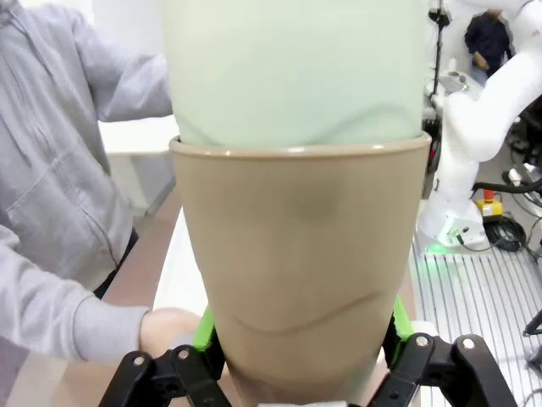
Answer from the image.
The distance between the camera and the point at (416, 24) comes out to 60 mm.
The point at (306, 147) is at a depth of 63 mm.
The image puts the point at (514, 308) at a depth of 589 mm.
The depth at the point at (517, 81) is 465 mm.
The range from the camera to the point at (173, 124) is 1246 mm.
